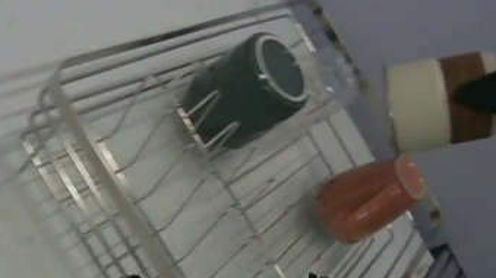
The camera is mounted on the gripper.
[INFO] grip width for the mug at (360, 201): 7.3cm.
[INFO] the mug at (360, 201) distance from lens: 61.7cm.
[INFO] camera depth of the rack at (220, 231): 57.3cm.
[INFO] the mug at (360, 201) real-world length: 11.6cm.
